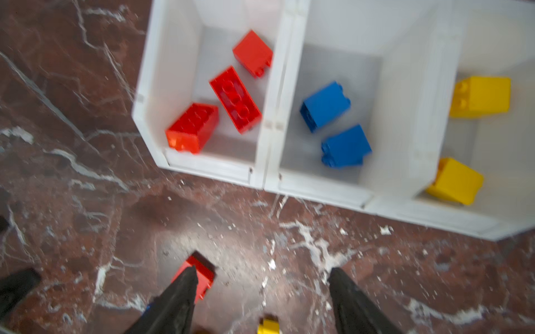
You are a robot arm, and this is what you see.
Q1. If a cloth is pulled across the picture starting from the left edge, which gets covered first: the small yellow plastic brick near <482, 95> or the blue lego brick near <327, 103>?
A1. the blue lego brick

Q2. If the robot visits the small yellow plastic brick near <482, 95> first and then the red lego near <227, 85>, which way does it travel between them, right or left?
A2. left

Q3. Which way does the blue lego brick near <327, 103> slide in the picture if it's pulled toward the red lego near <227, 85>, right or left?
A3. left

